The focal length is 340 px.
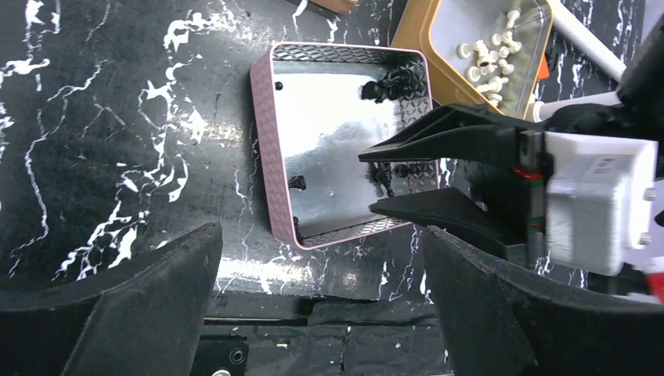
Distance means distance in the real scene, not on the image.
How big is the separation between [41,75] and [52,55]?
0.053 ft

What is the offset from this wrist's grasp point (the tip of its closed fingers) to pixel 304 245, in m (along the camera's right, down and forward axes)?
(-0.016, 0.029, 0.145)

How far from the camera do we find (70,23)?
240 mm

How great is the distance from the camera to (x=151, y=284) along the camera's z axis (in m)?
0.090

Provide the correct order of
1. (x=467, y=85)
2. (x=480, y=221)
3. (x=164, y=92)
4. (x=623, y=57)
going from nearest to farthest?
(x=480, y=221), (x=164, y=92), (x=467, y=85), (x=623, y=57)

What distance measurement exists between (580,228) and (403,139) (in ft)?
0.494

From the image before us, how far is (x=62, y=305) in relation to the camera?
2.39 inches

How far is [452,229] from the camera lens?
9.08 inches

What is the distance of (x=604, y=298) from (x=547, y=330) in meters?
0.019

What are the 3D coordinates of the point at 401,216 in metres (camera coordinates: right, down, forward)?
(0.058, 0.019, 0.262)

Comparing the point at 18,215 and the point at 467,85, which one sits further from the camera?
the point at 467,85

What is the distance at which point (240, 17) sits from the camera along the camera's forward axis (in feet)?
0.983

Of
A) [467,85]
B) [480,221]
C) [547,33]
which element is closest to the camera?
[480,221]

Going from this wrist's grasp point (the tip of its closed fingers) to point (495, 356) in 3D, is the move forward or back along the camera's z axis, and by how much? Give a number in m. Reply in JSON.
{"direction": "back", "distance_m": 0.064}

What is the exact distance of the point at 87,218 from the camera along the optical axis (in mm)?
249

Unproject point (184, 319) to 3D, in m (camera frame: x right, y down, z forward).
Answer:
(-0.047, 0.042, 0.111)

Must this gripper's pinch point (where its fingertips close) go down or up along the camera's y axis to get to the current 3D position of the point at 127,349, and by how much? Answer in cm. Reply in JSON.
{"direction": "down", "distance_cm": 2.0}

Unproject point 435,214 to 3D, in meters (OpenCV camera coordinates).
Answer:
(0.079, 0.016, 0.243)

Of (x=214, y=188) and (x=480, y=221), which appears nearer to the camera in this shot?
(x=480, y=221)

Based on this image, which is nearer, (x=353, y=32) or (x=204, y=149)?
(x=204, y=149)

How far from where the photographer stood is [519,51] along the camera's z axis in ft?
1.524

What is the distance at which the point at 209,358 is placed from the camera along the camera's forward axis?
29.4 centimetres

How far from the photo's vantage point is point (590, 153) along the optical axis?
0.488 feet

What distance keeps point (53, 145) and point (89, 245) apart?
0.076 m

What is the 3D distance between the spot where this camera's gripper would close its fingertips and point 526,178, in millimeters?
118

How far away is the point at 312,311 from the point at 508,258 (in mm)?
209

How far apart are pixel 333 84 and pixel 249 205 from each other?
0.149 metres
